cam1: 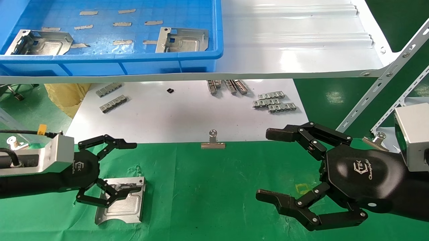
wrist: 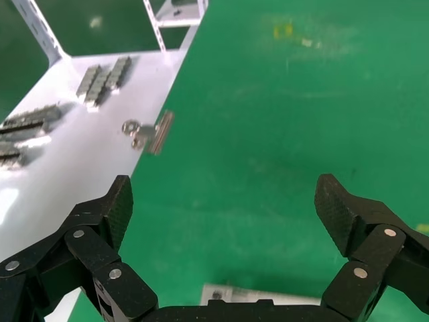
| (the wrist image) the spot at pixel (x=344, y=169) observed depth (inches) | 12.3 |
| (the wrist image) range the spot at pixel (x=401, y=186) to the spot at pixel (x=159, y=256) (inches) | 9.6 |
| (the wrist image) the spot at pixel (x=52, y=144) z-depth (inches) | 22.2 |
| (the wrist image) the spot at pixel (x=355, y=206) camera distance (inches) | 4.9 |
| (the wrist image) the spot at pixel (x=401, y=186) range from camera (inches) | 11.5 |
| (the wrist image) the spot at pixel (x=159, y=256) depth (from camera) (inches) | 10.6 |
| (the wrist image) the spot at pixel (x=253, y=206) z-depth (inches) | 11.5 |
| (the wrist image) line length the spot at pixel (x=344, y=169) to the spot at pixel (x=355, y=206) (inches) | 8.1 |
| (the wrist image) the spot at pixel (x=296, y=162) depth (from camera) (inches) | 12.8 |
